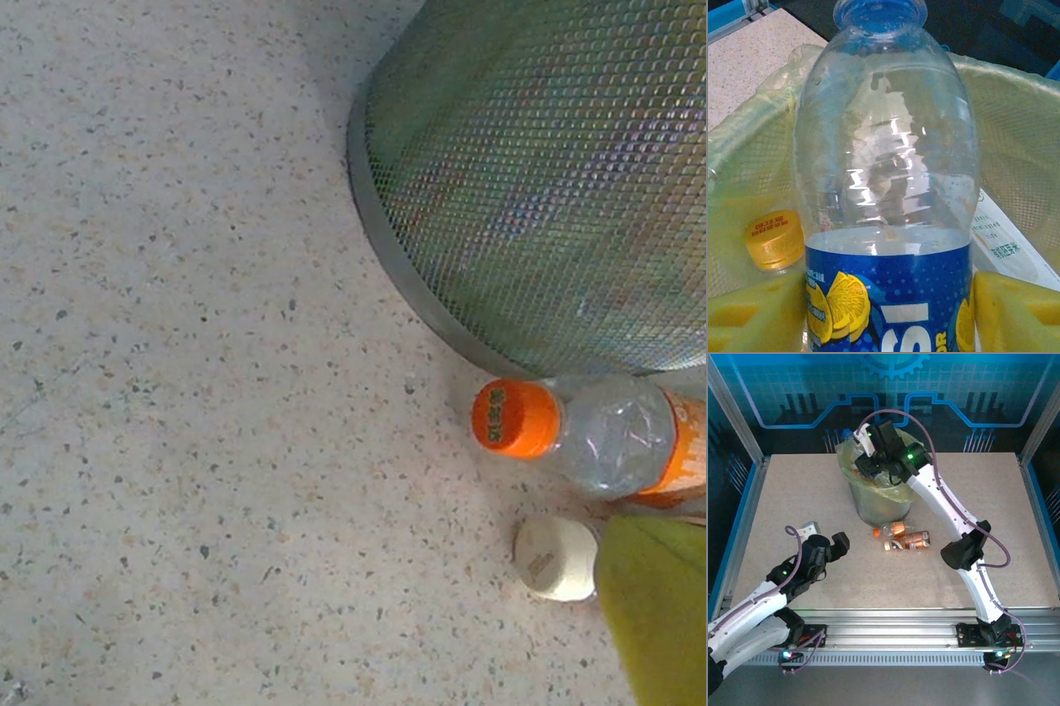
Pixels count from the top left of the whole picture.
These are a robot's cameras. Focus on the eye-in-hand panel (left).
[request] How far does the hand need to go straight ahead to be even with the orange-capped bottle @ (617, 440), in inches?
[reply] 5.7 in ahead.
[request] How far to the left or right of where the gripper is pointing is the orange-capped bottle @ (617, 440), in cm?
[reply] 13.9 cm to the right, roughly.
